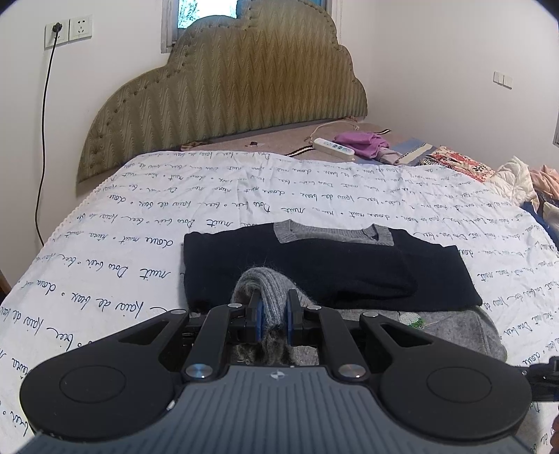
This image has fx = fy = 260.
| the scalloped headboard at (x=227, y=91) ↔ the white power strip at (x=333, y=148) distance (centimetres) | 50 |
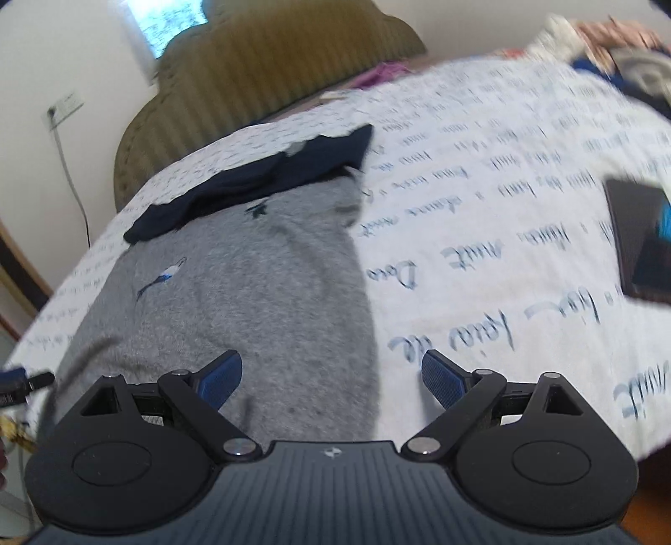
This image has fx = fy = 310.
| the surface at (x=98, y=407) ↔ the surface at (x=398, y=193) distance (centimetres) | 30 |
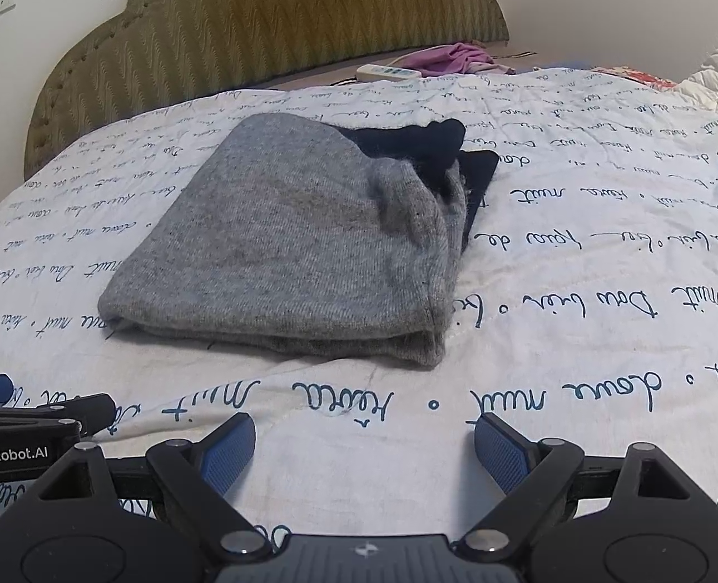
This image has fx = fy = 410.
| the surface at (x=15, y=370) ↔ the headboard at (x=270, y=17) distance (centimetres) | 121 |
